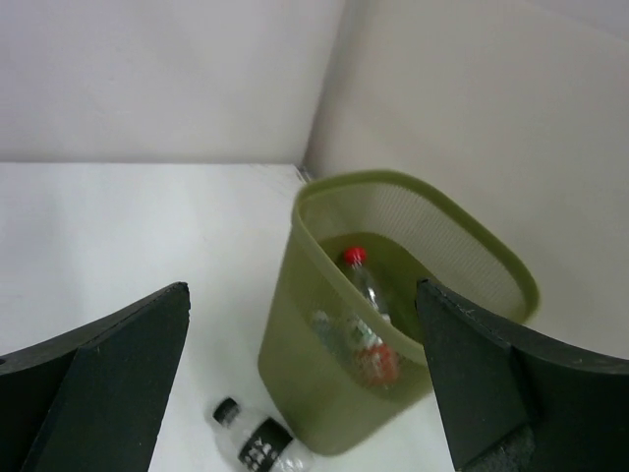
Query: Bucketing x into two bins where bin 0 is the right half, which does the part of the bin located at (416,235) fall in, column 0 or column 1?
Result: column 0
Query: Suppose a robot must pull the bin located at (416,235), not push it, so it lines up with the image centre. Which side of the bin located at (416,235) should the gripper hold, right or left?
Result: left
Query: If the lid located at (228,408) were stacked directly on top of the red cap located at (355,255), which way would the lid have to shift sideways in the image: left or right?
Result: right
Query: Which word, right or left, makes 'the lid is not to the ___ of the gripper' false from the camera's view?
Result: left
